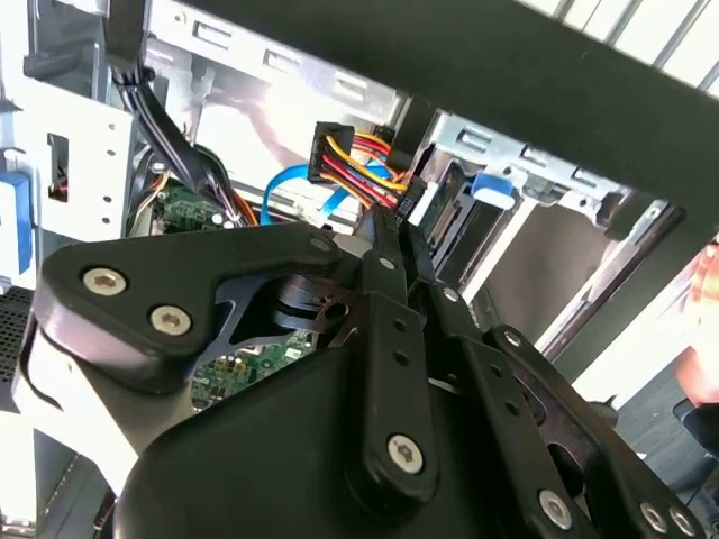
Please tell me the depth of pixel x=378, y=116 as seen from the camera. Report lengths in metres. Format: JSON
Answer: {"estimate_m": 0.149}
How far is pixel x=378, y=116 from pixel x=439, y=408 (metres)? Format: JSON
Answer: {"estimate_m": 0.099}
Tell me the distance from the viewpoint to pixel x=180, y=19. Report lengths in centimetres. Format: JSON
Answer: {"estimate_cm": 13.2}
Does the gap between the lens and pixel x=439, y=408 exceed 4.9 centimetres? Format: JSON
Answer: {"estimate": true}
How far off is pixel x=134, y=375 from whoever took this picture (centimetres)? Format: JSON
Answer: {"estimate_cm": 6.9}
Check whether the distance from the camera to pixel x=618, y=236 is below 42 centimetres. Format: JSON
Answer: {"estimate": true}
